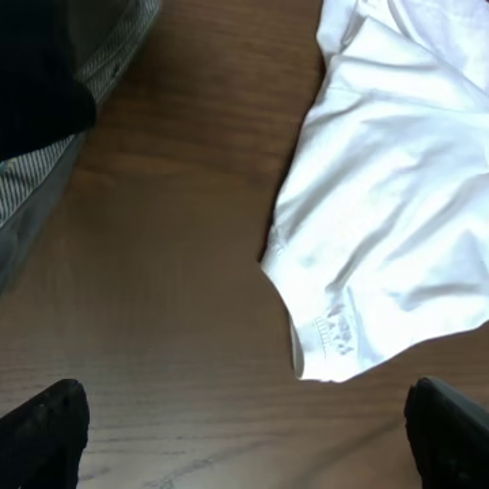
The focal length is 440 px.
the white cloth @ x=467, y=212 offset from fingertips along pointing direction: 27.8 centimeters.
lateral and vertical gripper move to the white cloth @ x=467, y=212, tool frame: 18.6 centimeters right, 6.8 centimeters down.
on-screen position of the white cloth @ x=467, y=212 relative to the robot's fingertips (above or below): Above.
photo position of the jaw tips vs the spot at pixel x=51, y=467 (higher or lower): Higher.
